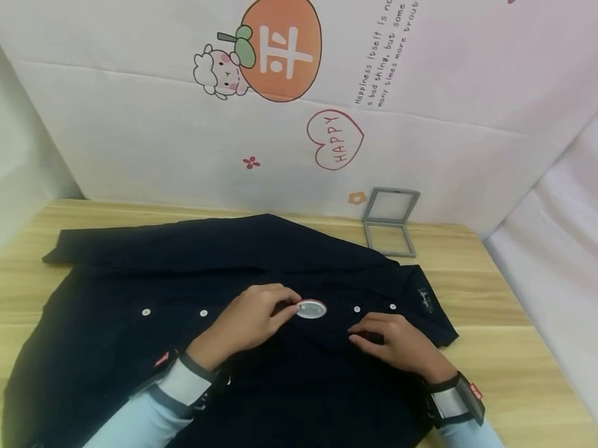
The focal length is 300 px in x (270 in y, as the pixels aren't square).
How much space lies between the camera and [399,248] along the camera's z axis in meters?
0.683

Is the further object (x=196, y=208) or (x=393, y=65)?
(x=196, y=208)

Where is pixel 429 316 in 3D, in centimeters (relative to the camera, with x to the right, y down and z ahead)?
(24.5, 19.5, 54.7)

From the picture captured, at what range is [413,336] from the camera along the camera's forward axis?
0.398 m

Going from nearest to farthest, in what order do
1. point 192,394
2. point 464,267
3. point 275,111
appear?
point 192,394, point 275,111, point 464,267

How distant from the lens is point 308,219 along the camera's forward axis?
71.7 cm

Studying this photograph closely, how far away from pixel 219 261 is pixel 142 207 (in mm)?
251

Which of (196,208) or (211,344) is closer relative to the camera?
(211,344)

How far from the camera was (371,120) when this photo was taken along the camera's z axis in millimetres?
541

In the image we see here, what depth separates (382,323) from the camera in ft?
1.349

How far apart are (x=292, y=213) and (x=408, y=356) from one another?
427mm

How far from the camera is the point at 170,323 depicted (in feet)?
1.622

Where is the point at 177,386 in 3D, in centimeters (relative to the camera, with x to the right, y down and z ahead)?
(-12.5, 18.7, 31.3)

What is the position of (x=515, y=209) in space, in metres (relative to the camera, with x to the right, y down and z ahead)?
(0.518, -0.038, 0.682)

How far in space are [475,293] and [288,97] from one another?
590 millimetres

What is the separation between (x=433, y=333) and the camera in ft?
1.689

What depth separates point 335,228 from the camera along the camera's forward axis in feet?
2.296

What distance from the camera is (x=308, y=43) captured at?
0.442m

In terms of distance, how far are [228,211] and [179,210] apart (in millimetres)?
109

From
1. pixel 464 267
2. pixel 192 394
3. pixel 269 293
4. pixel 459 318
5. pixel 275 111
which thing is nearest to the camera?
pixel 192 394

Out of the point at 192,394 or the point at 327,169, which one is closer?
the point at 192,394

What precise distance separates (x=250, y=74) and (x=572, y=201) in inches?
25.95

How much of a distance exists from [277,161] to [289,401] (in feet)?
1.508
